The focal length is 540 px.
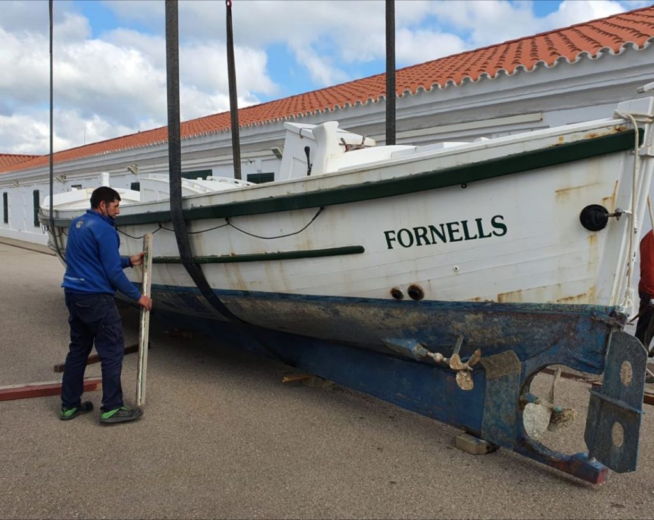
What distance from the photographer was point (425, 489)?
109 inches

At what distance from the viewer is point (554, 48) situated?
23.1 feet

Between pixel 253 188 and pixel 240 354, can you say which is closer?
pixel 253 188

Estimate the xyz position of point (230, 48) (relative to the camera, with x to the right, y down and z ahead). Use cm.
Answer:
(-132, -290, 736)

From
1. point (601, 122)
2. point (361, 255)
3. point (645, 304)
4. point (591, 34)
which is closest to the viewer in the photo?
point (601, 122)

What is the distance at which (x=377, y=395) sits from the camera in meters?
3.63

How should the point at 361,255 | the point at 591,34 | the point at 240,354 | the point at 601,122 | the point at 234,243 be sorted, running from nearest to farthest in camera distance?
the point at 601,122
the point at 361,255
the point at 234,243
the point at 240,354
the point at 591,34

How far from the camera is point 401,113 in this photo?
7273 mm

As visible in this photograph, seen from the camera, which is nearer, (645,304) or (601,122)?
(601,122)

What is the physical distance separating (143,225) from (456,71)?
205 inches

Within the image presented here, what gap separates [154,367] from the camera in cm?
485

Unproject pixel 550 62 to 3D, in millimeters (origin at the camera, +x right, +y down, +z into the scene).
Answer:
(2432, -2150, 5863)

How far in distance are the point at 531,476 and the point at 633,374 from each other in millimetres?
856

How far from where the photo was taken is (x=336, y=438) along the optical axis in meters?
3.38

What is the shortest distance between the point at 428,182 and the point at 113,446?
2401 millimetres

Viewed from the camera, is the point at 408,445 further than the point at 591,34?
No

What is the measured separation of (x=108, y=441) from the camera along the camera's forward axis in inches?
130

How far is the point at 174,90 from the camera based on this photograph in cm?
388

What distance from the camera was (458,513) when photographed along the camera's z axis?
100 inches

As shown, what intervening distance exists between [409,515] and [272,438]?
1.11 meters

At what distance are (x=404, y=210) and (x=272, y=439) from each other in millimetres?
1631

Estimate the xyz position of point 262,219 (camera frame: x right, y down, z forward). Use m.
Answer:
(-0.43, -0.27, 3.59)

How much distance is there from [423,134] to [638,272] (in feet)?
10.3
